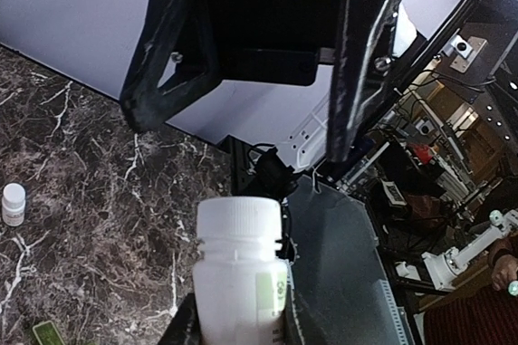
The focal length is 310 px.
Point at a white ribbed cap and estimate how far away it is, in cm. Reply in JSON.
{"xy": [224, 217], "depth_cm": 8.3}
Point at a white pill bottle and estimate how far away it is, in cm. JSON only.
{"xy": [240, 278], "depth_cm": 7.5}
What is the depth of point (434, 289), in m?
0.796
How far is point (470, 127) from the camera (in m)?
3.625
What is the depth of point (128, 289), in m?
0.375
